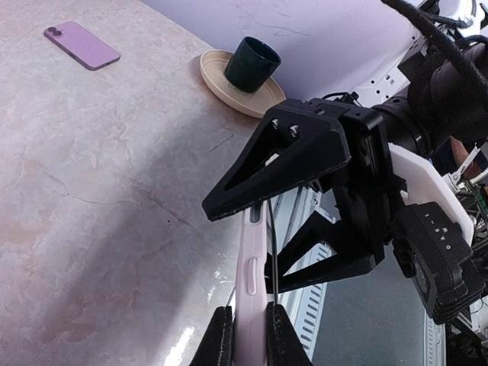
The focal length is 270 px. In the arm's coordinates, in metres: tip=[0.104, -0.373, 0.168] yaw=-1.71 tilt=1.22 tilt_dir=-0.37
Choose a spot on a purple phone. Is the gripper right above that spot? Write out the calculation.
Purple phone: pixel (87, 49)
Going straight down, the gripper lands at: (248, 316)
Offset right in the image ≈ -0.202 m
Offset up in the image ≈ 0.370 m
Image right, in the arm's axes = (cos(yaw), sin(yaw)) = (cos(-1.71), sin(-1.71)) = (-0.139, -0.990)
Image up, in the arm's axes = (-sin(yaw), cos(yaw)) = (0.990, -0.139)
Move = offset right × image right + offset up × image up = -0.202 × (-0.139, -0.990) + 0.370 × (0.990, -0.139) = (0.394, 0.149) m
Goal = tip + move = (0.104, -0.373) + (0.394, 0.149) = (0.498, -0.224) m
Distance to move = √(0.394² + 0.149²) = 0.421 m
Lined up (within 0.02 m)? 0.421 ≥ 0.02, so no
